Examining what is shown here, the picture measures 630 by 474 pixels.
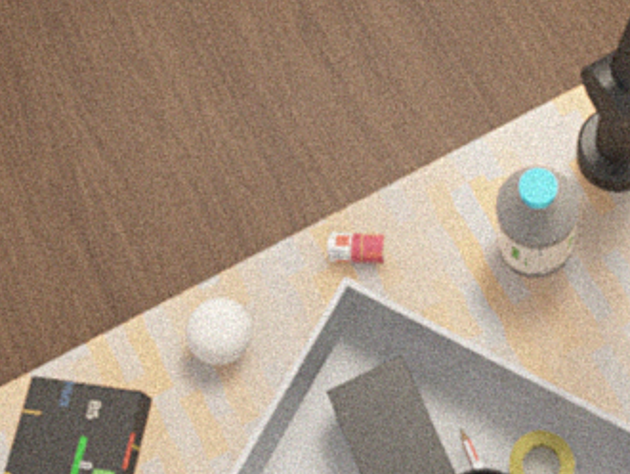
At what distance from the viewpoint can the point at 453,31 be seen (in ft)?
7.21

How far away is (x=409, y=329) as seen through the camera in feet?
3.42

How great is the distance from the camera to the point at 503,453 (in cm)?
101.9

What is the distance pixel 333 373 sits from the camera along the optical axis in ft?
3.49

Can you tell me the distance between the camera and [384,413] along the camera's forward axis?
0.98 m

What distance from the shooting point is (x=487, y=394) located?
103.6 centimetres

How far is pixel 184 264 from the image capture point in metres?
2.13

